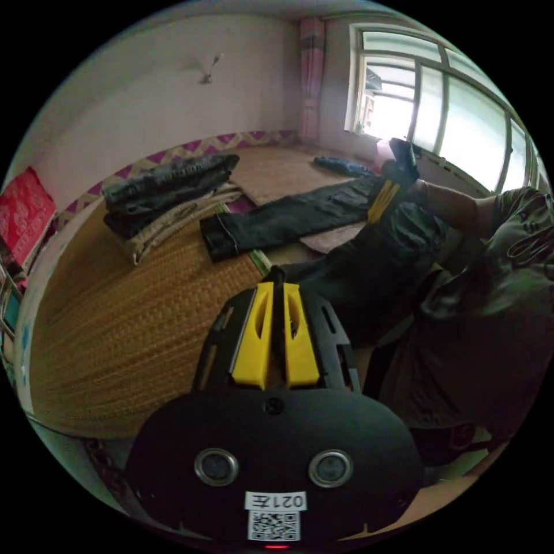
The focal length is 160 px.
Need to know the nearer one: pixel x=226, y=221 or pixel x=324, y=163. Pixel x=226, y=221
Need to know the nearer one: pixel x=204, y=146 or pixel x=262, y=157. Pixel x=262, y=157
Need to know the nearer one: pixel x=142, y=242 or pixel x=380, y=153. Pixel x=142, y=242
How far away does pixel x=259, y=172 sit from the point where this was shot? Roughly is fine. Around 87 cm
How far apart are pixel x=324, y=163 and pixel x=204, y=146 in real space, point to point? Roughly is fine. Around 185 cm
